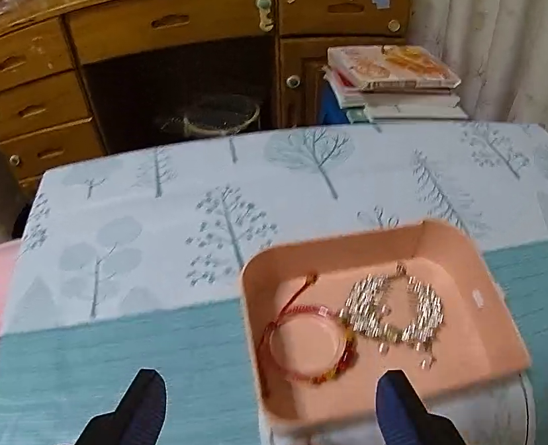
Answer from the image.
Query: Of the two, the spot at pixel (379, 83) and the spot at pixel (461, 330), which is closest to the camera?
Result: It looks like the spot at pixel (461, 330) is nearer.
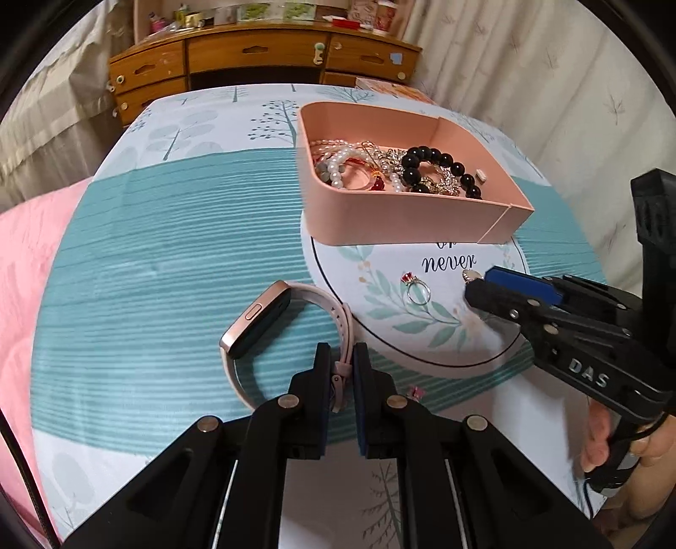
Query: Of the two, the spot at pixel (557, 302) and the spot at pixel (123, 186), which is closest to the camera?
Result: It looks like the spot at pixel (557, 302) is nearer.
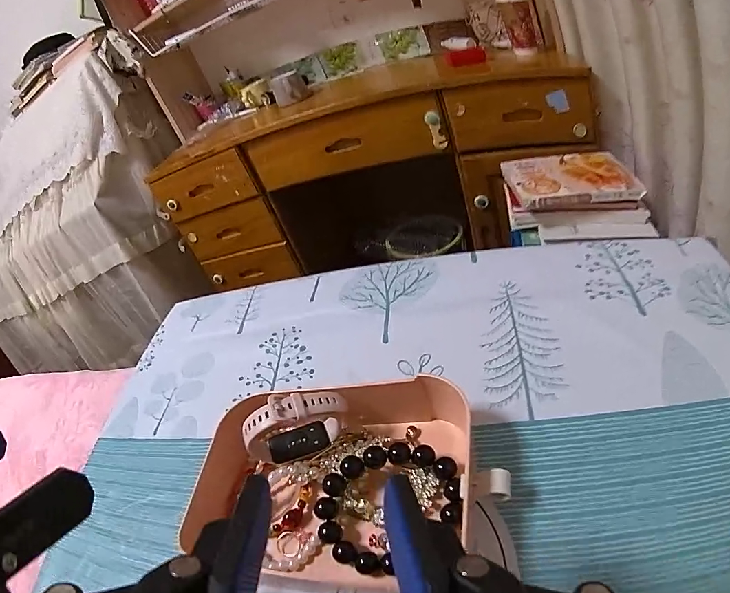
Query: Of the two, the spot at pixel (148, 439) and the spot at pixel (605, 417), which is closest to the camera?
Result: It looks like the spot at pixel (605, 417) is nearer.
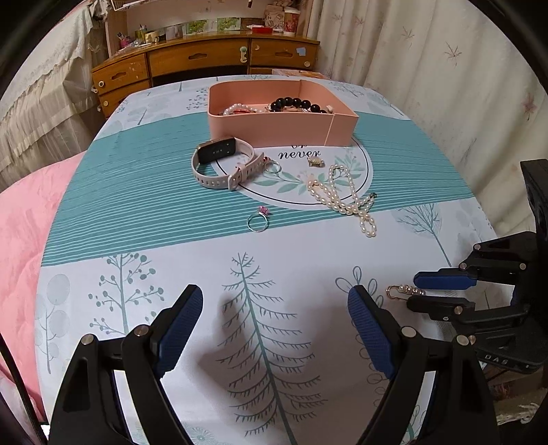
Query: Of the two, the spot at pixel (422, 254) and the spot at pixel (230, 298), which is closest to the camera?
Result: It looks like the spot at pixel (230, 298) is nearer.
